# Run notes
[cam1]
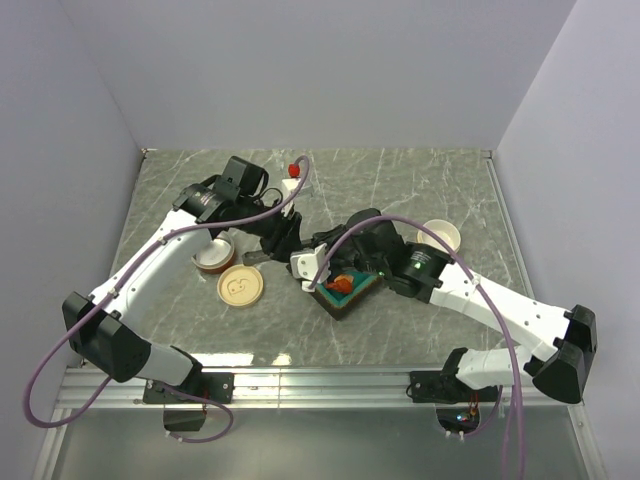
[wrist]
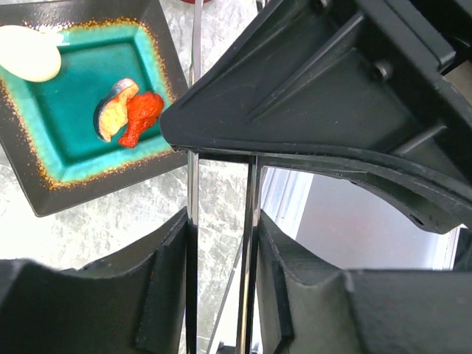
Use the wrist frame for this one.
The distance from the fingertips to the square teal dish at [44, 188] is 24.4 cm.
